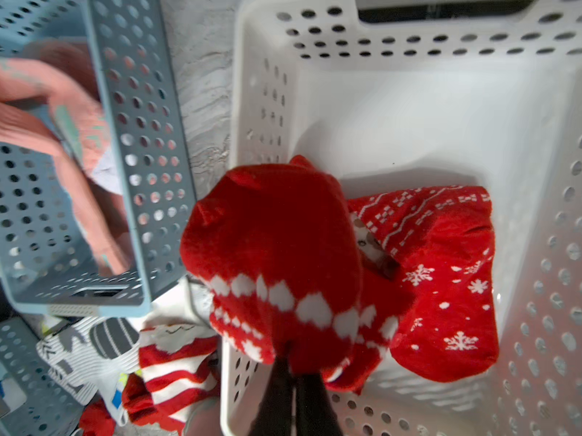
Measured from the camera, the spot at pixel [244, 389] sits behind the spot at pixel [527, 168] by 2.0 in.
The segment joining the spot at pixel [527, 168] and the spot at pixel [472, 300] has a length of 3.8 in.
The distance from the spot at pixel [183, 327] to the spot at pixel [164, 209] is 5.2 in.
